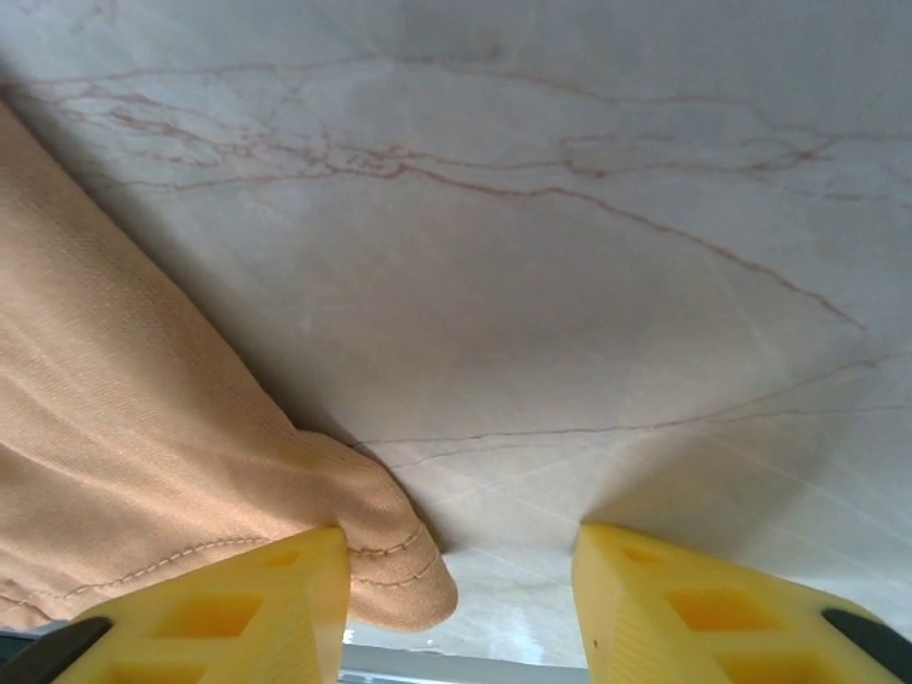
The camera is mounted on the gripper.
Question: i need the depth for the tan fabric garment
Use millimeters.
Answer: 87 mm

